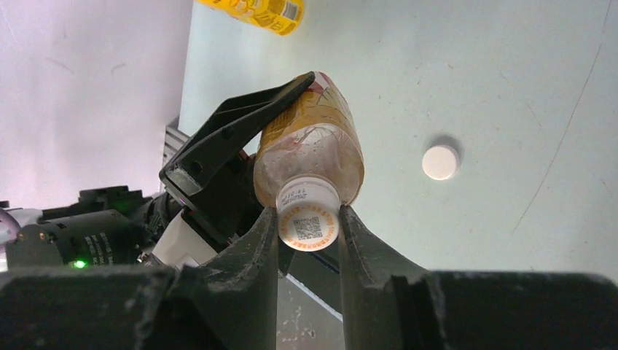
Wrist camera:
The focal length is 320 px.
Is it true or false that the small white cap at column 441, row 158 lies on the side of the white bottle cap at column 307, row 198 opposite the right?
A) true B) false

B

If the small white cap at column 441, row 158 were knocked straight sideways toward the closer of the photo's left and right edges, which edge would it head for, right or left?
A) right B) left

A

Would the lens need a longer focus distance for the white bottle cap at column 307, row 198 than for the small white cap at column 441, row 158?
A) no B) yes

A

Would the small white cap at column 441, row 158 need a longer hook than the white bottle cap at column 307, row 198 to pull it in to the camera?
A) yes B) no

A

